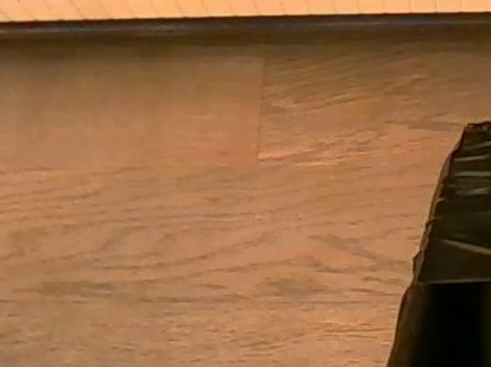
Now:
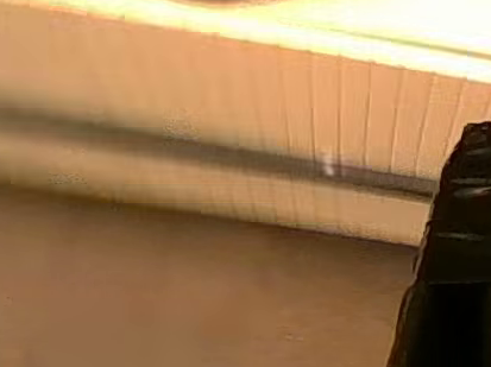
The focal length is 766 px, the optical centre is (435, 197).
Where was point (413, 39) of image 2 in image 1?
out of view
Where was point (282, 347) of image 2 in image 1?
[302, 177]
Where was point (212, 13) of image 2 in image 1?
out of view
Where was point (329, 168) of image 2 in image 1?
out of view
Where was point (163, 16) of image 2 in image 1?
out of view
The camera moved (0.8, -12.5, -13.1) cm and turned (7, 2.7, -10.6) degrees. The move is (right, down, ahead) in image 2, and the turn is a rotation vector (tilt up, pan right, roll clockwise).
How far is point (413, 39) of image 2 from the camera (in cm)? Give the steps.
Same point in image 1: out of view, so can't triangulate
Depth by eye ≈ 51.8 cm
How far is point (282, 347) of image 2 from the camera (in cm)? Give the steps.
Same point in image 1: (302, 177)
Lens distortion: small
With the camera's turn undone = (302, 177) rotated by (-7, -2.7, 10.6) degrees = (262, 243)
Parallax in y = 243 - 347 = -104 px
Pixels from centre = 243 - 197 = 46 px
Depth = (focal length * move down - pixels from centre * move ahead) / parallax = (766 * (-12.5) - 46 * (-13.1)) / (-104) = (-9575 - (-602.6)) / (-104) = -8972.4 / (-104) = 86.3 cm
